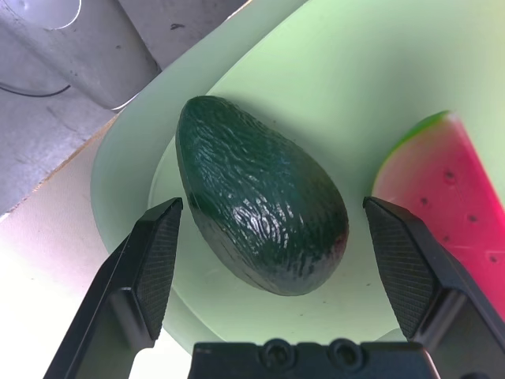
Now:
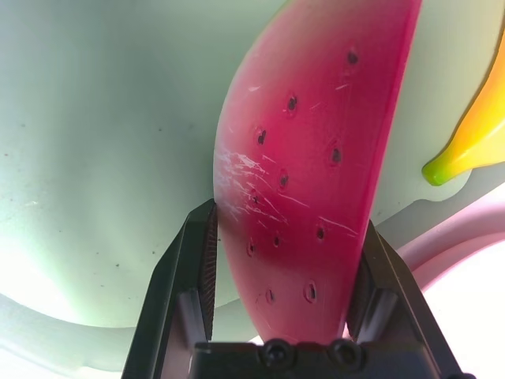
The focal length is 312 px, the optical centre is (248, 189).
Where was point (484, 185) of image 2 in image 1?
out of view
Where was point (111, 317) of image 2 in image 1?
hidden
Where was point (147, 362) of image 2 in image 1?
on the gripper
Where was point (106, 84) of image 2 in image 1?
hidden
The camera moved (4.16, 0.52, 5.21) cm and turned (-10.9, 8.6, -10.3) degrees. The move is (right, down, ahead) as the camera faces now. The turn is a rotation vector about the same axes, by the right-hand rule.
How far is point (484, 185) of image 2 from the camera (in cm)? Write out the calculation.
In image 1: out of view, so can't triangulate
Estimated depth ≈ 16.7 cm
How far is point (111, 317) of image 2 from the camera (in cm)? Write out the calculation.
In image 1: hidden, so can't triangulate
Estimated depth ≈ 13.9 cm
